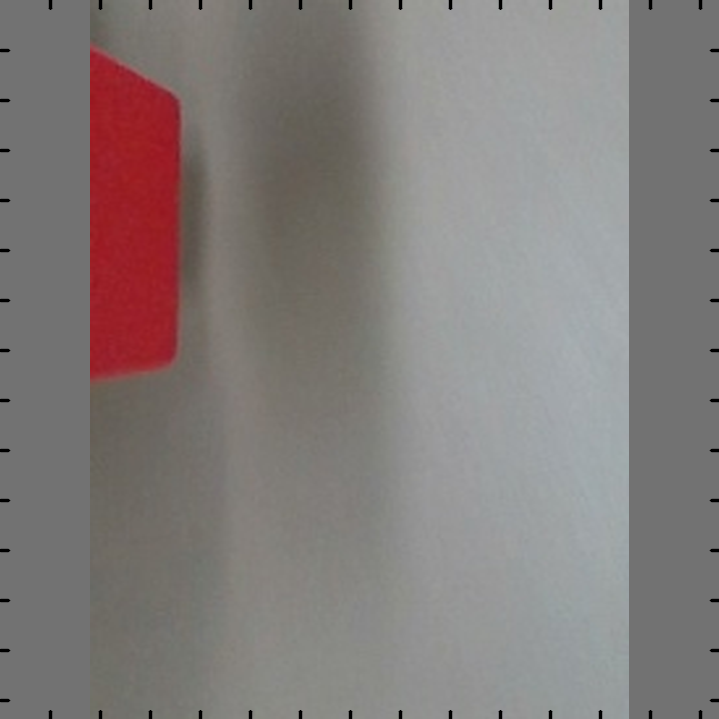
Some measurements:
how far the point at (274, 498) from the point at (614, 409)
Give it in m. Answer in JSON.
{"result_m": 0.08}
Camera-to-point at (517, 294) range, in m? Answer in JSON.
{"result_m": 0.21}
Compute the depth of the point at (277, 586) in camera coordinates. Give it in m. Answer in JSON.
{"result_m": 0.23}
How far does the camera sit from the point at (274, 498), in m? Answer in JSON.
{"result_m": 0.23}
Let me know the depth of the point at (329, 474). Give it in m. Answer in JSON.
{"result_m": 0.22}
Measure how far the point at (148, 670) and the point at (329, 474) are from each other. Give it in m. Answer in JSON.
{"result_m": 0.06}
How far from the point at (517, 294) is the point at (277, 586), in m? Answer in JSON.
{"result_m": 0.08}
